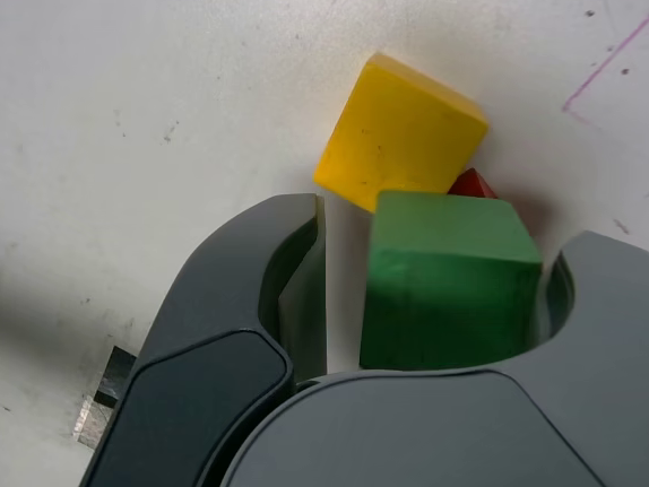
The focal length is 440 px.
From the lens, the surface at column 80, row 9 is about 6.6 in away.
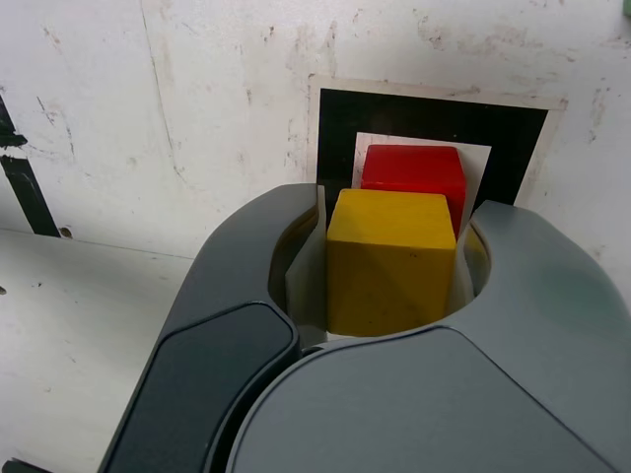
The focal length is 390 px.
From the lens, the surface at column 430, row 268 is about 4.3 in away.
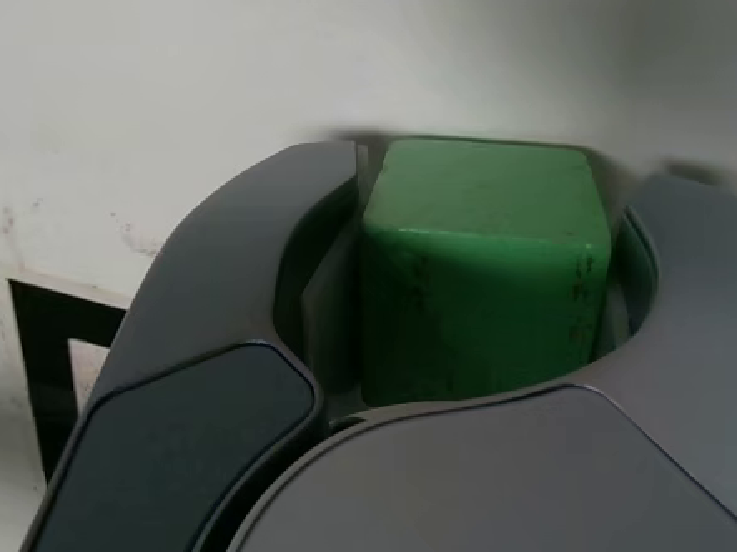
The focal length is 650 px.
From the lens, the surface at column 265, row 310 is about 3.1 in away.
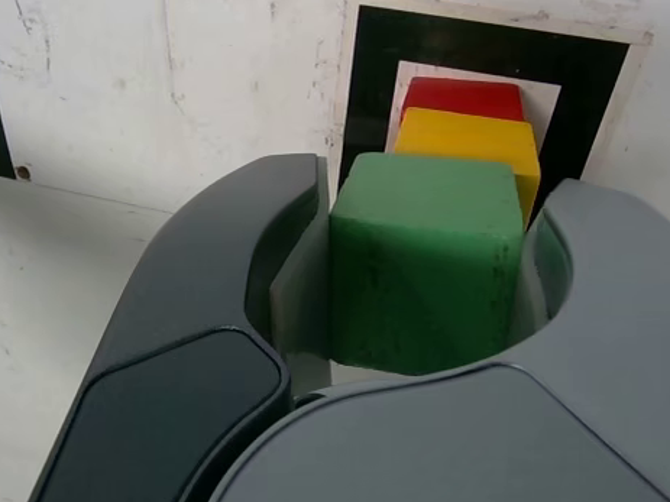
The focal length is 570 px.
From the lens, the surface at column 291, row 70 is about 8.9 in away.
